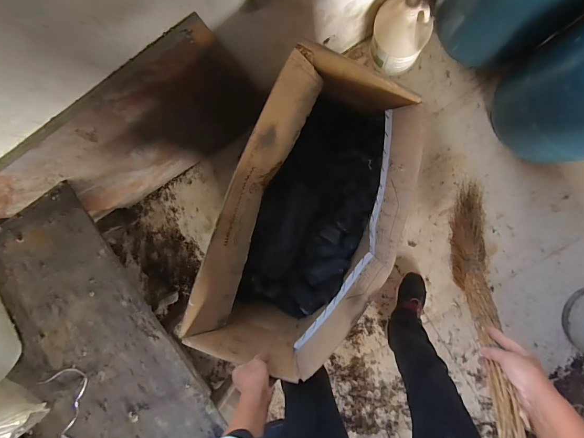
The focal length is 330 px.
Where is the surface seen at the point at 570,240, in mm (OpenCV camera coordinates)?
(853, 66, 974)

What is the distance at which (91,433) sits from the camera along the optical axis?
753 millimetres

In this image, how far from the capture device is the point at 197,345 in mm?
615

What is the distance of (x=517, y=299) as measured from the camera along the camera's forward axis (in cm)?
102.3

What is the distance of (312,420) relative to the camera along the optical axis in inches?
23.09

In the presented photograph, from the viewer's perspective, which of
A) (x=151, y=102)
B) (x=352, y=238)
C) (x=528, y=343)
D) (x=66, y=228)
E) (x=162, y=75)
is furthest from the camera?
(x=528, y=343)

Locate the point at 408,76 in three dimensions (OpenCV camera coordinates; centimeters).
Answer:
(34.9, -42.4, 96.9)

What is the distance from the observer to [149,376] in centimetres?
74.1

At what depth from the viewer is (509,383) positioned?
1.441 feet

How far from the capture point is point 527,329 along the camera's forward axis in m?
1.019

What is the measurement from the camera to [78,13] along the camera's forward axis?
391 mm

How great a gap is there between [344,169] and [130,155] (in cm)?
49.4

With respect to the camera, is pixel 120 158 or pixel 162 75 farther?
pixel 120 158

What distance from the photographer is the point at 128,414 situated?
73.6 centimetres

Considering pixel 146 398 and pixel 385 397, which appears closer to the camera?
pixel 146 398

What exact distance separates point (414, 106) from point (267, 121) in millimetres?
248

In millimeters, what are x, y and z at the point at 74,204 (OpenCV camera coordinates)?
(-448, -30, 707)

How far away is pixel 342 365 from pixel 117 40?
105.2cm

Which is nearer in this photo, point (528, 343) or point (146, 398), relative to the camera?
point (146, 398)

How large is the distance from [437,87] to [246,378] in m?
0.926

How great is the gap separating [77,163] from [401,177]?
610 millimetres

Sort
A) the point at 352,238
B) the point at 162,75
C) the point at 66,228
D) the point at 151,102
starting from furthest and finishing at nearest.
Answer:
the point at 352,238, the point at 66,228, the point at 151,102, the point at 162,75

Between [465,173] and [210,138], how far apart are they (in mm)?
768
